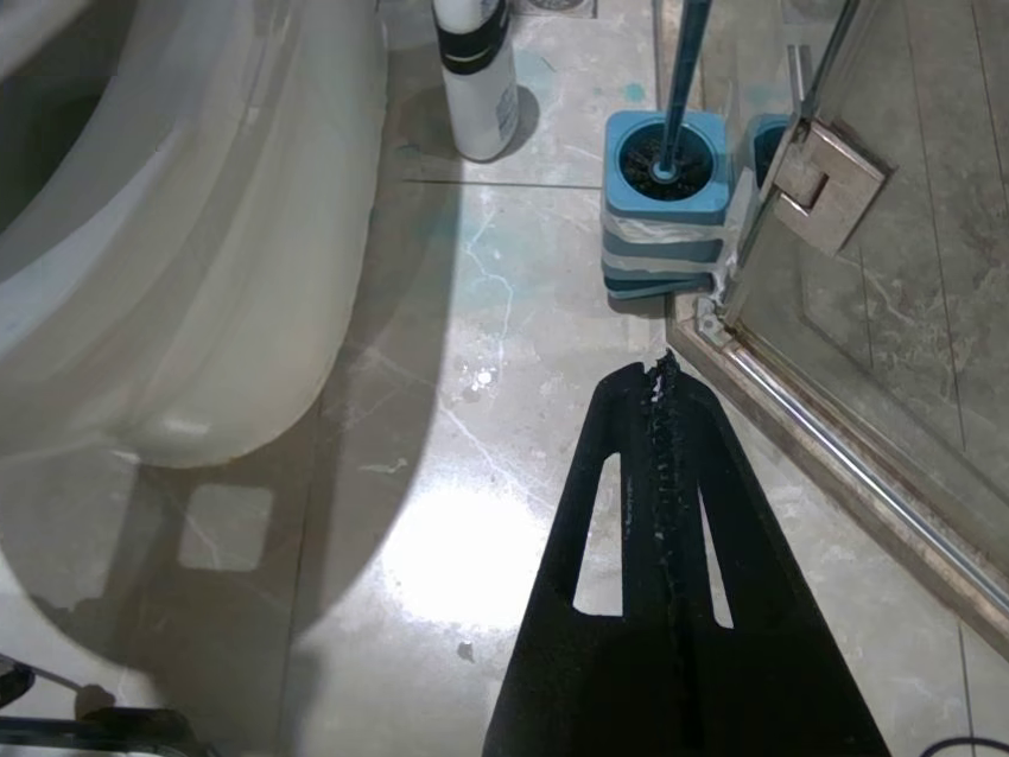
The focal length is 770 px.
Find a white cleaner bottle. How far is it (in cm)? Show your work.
Location: (496, 108)
Endpoints: (444, 81), (515, 74)
Span in the image = √((515 - 444)² + (81 - 74)²) = 71 px
True span ≈ 7.0 cm
Distance from the camera = focal length · true span / span in the image = 770 · 7.0 / 71 = 75.9 cm
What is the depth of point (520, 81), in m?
0.846
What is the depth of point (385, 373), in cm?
72.8
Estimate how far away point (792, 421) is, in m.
0.679
